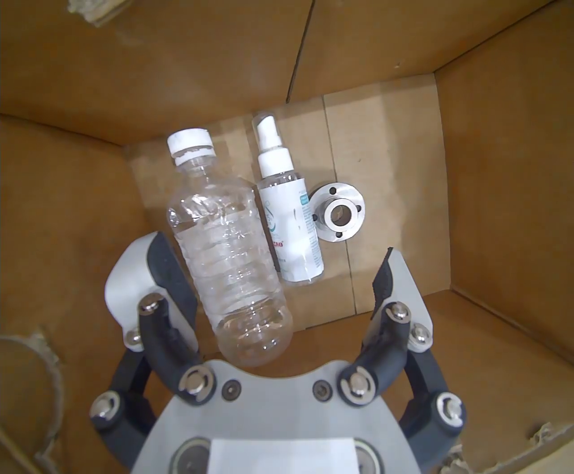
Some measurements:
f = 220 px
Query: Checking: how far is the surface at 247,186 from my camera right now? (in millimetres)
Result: Roughly 162 mm.
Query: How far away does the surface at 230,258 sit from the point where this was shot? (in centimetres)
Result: Roughly 15.6 cm.
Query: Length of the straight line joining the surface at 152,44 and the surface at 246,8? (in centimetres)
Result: Roughly 3.8 cm.
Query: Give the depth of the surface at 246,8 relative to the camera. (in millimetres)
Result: Roughly 72 mm.
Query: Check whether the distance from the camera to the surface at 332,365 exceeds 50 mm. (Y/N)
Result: Y.
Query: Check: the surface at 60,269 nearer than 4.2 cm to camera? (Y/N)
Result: N.
